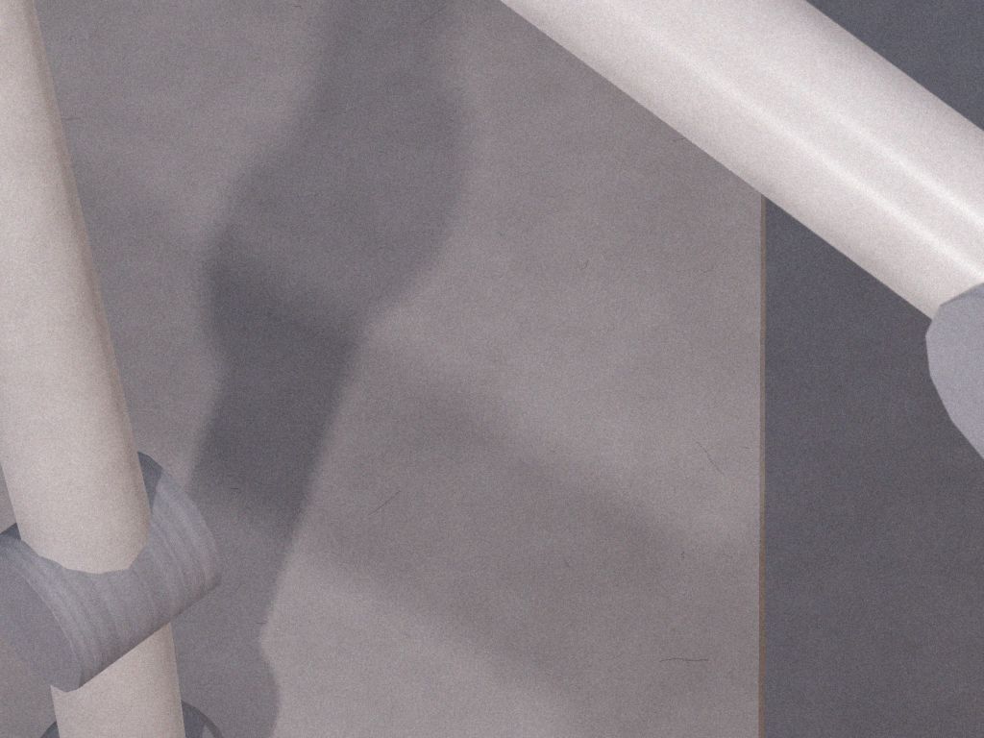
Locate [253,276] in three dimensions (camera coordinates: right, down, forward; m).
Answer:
(-0.094, -0.037, 1.385)

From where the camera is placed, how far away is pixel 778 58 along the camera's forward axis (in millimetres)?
780

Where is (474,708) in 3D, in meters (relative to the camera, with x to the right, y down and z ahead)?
(-0.006, 0.121, 1.249)

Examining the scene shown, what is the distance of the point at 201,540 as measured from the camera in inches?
43.15

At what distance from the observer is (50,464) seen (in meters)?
1.04

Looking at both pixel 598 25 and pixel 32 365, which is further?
pixel 32 365

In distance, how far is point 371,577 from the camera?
1.29 metres

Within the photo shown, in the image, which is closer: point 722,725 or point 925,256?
point 925,256

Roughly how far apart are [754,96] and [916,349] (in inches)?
59.21

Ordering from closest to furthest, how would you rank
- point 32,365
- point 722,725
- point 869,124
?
point 869,124, point 32,365, point 722,725

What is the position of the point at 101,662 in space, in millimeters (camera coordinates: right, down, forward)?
(-121, 91, 1088)

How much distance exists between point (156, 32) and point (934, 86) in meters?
1.05

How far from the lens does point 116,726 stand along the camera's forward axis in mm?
1137

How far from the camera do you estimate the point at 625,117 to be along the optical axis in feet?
4.73

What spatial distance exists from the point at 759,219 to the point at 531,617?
0.714 feet

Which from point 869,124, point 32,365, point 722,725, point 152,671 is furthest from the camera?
point 722,725

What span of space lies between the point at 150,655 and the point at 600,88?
1.383 ft

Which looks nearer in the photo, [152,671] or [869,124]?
[869,124]

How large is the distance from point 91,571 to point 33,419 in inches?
2.67

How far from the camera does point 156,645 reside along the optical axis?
1119 mm

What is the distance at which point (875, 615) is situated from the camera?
2129mm

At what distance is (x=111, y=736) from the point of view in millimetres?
1141

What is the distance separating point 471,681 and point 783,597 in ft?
2.96
